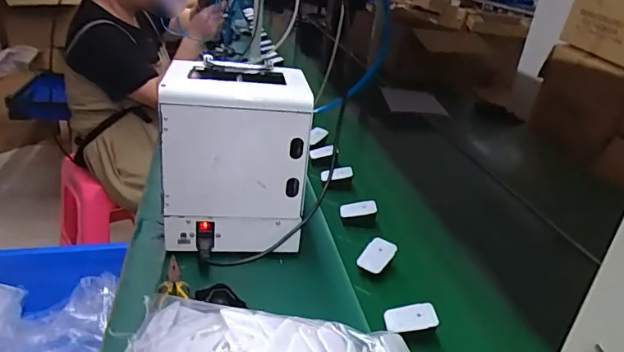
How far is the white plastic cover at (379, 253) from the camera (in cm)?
77.0
